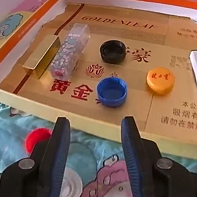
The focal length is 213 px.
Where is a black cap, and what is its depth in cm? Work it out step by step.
Location: (112, 51)
Endpoints: (99, 52), (126, 52)
Size in pixels = 126 − 99 = 27 px
Real size ≈ 3.1 cm
Distance = focal length × real size / size in pixels = 213 × 3.1 / 27 = 24.5 cm
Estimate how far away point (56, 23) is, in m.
0.323
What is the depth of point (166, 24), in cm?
30.2
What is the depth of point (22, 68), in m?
0.263
